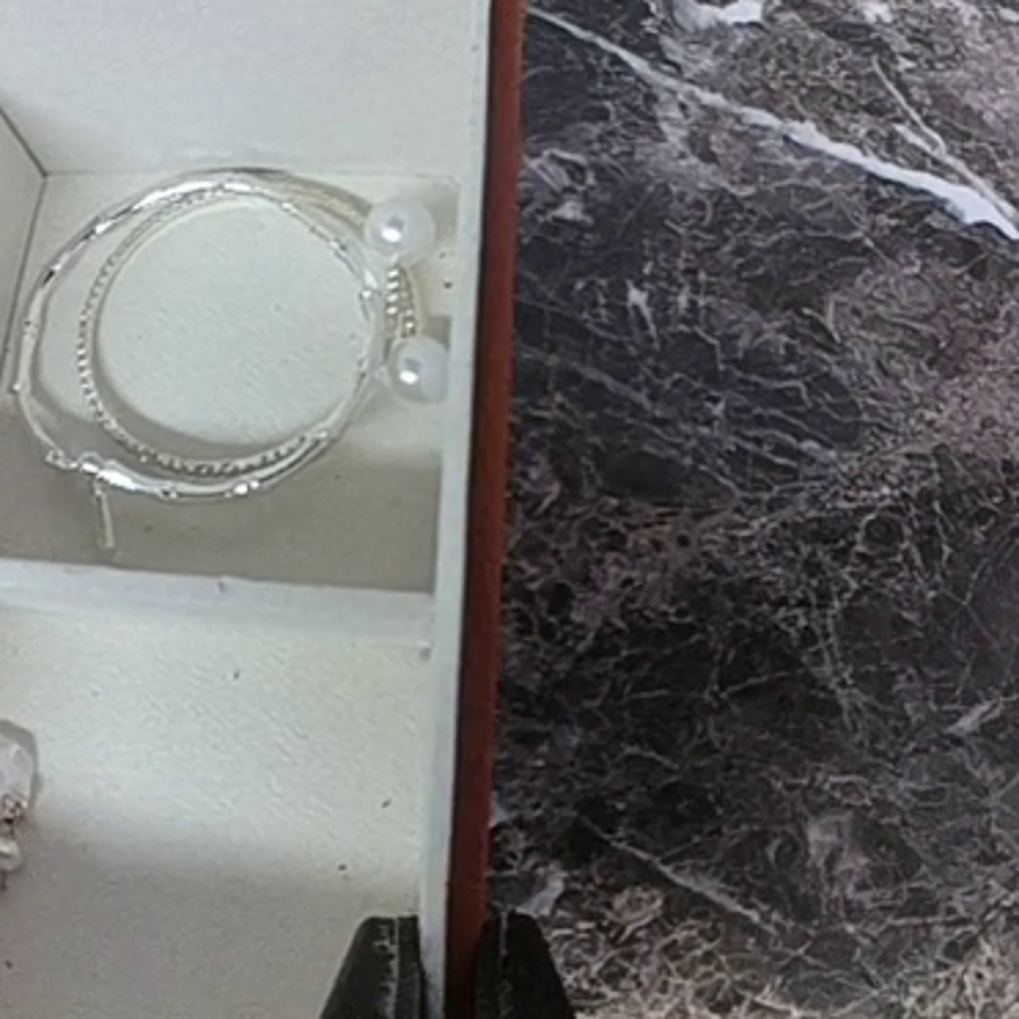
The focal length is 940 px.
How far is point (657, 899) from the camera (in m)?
0.146
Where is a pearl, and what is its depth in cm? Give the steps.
Pixel: (402, 226)
Opposite edges: (366, 230), (435, 230)
Apparent size = 435 − 366 = 69 px
True size ≈ 1.1 cm
Distance = focal length × true size ÷ apparent size = 940 × 1.1 ÷ 69 = 15.0 cm
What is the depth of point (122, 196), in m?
0.159
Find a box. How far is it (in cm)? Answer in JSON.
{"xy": [251, 693], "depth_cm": 14.0}
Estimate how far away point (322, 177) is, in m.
0.159
